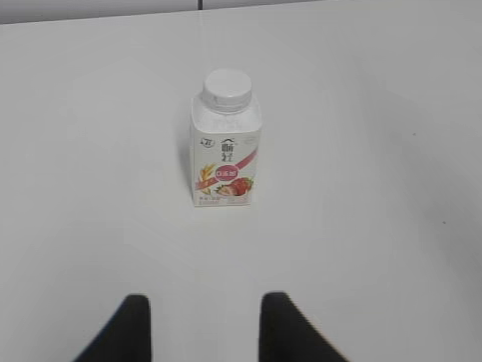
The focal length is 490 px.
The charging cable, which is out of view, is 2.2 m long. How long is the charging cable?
The charging cable is 2.2 m long.

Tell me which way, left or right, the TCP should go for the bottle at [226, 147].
That's right.

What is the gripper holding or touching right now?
The gripper isn't holding or touching anything.

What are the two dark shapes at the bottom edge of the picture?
The gripper's fingers

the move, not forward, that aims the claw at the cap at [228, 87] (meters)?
Move 0.02 meters right and 0.01 meters up.

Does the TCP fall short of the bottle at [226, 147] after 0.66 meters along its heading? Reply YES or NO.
NO

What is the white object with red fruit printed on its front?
A small drink bottle

